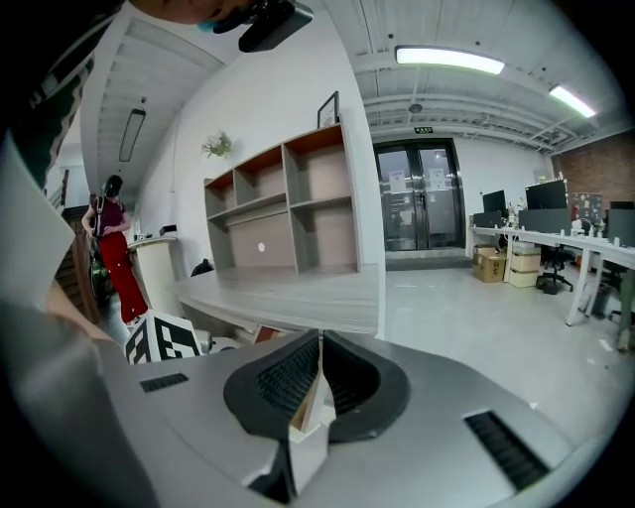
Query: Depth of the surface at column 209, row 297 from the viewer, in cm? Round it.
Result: Estimated at 49 centimetres.
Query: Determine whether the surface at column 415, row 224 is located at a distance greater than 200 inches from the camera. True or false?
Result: false
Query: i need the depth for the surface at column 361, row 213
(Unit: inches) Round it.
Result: 28 inches.
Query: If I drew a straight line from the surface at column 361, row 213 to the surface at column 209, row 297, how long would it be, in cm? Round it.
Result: My estimate is 76 centimetres.
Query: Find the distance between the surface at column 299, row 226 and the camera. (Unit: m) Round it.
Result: The camera is 0.77 metres from the surface at column 299, row 226.
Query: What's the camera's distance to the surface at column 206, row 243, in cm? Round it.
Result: Maybe 127 centimetres.
